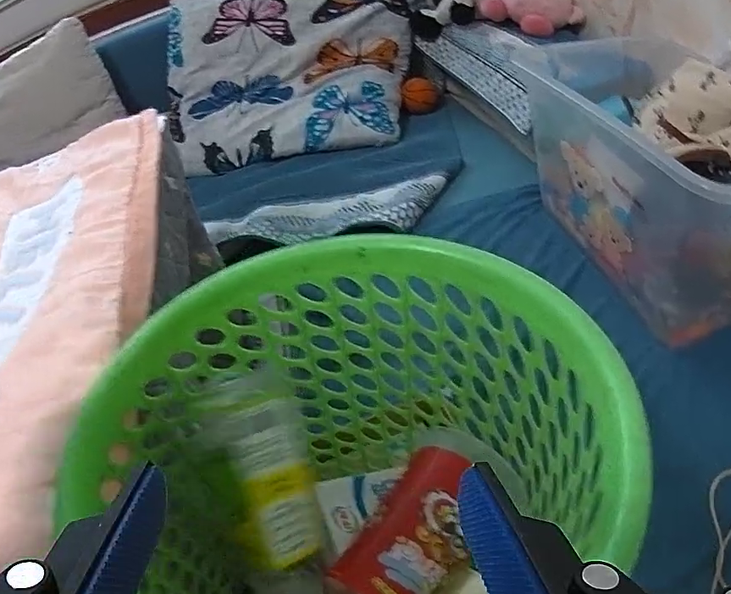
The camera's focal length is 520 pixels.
Prompt: Depth reading at the spot at column 198, row 351?
a) 0.300 m b) 0.434 m
Response: a

Prompt: Along the viewing direction, how far away is the spot at column 262, row 113?
a) 2.705 m b) 1.108 m c) 1.732 m
Response: b

Prompt: Where along the depth axis is the spot at column 235, row 557, counting from the camera?
a) 0.170 m b) 0.320 m c) 0.090 m
Response: b

Prompt: depth of the spot at column 183, row 407
a) 0.632 m b) 0.293 m c) 0.136 m d) 1.366 m
Response: b

Prompt: Depth reading at the spot at column 189, row 146?
a) 3.207 m b) 1.139 m c) 1.911 m
Response: b

Prompt: How far away from the viewer does the spot at column 327, row 465 sit?
a) 0.389 m b) 0.574 m
Response: a

Prompt: What distance separates the spot at column 235, row 557 from the spot at column 189, row 146?
a) 0.561 m b) 1.030 m
Response: b

Prompt: Please report the distance between the lens and the spot at column 416, row 513.
a) 0.155 m b) 0.281 m
Response: b

